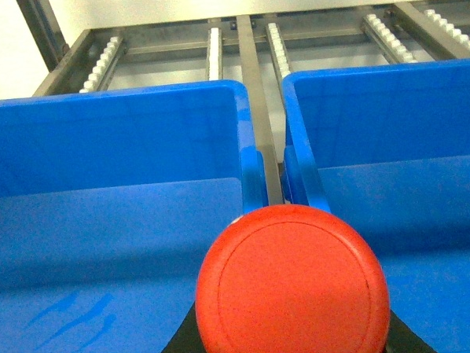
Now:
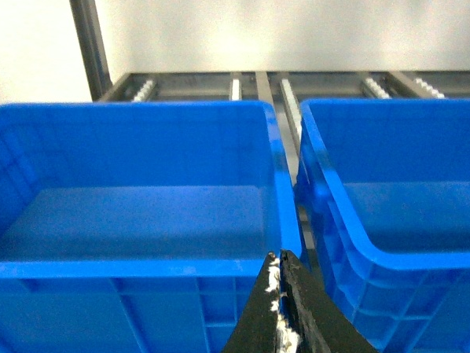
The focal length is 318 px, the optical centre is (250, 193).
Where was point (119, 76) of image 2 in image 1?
[77, 34]
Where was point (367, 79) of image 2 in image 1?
[369, 16]
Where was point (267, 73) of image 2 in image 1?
[251, 17]
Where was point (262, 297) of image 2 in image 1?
on the gripper
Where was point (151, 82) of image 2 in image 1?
[116, 39]
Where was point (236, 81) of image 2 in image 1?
[214, 30]
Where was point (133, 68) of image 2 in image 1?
[93, 20]
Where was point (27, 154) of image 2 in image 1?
out of view
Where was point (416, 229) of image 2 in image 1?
[427, 223]
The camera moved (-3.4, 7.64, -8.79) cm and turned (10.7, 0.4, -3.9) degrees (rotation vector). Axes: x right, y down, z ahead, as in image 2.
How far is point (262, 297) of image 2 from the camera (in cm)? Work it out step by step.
In image 1: it moves with the camera, so can't triangulate
Depth by eye ≈ 7.7 cm
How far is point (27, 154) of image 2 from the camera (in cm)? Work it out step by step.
In image 1: out of view, so can't triangulate
Depth by eye ≈ 51.0 cm
